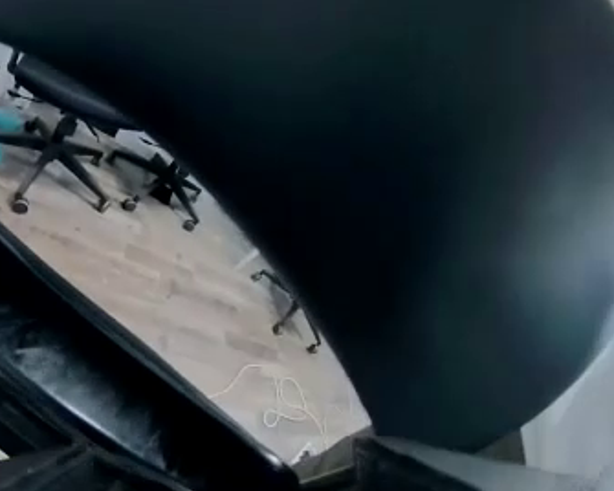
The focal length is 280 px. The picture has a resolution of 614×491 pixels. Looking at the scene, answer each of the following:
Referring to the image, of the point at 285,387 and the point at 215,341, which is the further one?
the point at 285,387

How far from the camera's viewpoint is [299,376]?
158.5cm

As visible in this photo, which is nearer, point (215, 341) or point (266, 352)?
point (215, 341)

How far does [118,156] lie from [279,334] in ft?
4.850

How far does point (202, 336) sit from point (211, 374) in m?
0.188

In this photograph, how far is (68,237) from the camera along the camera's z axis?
2.764 feet

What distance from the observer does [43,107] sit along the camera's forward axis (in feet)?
3.729

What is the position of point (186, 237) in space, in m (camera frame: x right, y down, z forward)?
(-0.693, -0.070, 1.523)

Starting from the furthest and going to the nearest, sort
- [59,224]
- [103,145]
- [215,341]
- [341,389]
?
[341,389], [103,145], [215,341], [59,224]

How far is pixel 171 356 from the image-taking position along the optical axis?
91.3 cm

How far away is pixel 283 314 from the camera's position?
1.921 metres

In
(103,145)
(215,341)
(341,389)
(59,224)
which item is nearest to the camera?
(59,224)

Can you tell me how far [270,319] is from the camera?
172.6cm

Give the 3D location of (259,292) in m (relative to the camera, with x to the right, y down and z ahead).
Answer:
(-0.315, 0.310, 1.832)

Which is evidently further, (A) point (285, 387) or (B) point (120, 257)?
(A) point (285, 387)

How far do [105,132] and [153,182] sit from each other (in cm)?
48.4

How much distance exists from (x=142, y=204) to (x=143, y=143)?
54.2cm

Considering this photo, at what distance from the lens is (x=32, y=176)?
76.1cm

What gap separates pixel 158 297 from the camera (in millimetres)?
1059

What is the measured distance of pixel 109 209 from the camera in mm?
1131

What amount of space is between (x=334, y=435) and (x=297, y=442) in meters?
0.412

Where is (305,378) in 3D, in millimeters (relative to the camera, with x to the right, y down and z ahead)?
(17, 829, 1627)

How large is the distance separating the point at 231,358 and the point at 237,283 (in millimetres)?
569
